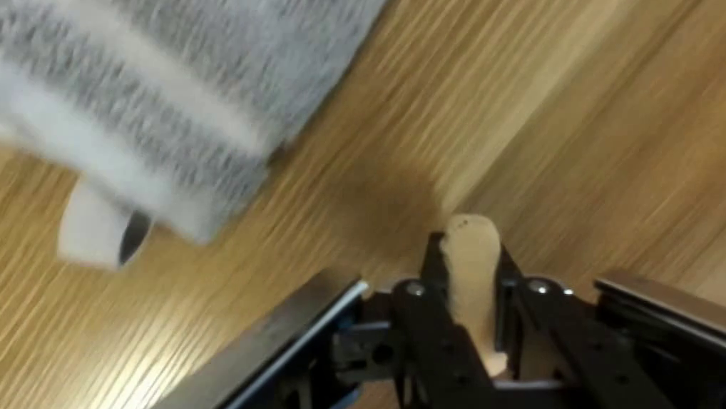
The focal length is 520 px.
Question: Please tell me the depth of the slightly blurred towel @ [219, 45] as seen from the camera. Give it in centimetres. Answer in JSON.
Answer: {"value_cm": 15.4}

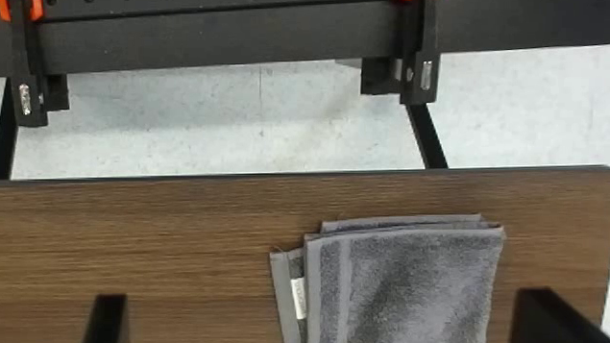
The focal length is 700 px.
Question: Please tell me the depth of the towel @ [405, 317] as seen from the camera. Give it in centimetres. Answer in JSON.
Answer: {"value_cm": 60.9}

